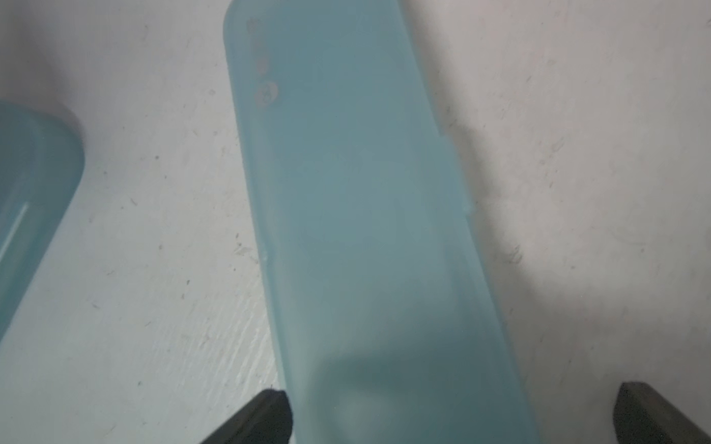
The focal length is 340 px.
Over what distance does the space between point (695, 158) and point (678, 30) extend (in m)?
0.040

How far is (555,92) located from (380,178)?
0.214 ft

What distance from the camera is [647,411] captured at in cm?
6.7

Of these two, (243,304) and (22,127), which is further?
(22,127)

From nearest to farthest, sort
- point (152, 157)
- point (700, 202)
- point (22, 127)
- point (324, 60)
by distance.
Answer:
point (700, 202)
point (324, 60)
point (152, 157)
point (22, 127)

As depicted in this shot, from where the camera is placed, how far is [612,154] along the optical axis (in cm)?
9.3

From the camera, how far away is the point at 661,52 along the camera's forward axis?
3.52 inches

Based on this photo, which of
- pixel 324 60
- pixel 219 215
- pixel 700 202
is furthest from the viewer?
pixel 219 215

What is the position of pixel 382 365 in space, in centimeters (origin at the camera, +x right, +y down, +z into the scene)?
(1.0, 4.1, 10.7)

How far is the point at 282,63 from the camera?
13.9cm

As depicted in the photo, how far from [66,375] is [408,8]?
216mm

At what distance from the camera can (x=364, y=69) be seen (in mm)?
125

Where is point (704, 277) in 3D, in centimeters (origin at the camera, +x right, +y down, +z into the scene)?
(9.8, 1.5, 8.0)

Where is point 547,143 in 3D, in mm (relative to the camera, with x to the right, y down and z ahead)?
(64, -24, 102)

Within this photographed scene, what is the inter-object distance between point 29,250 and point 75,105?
0.073m

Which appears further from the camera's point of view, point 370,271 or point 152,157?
point 152,157

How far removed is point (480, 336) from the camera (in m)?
0.100

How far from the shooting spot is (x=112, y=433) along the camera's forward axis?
17.2 centimetres

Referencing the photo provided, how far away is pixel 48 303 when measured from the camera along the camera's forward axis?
0.201 m

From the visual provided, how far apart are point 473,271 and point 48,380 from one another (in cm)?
20.5

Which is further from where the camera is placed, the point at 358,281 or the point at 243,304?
the point at 243,304

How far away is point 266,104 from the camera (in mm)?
140

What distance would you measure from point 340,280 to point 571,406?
7.8 cm
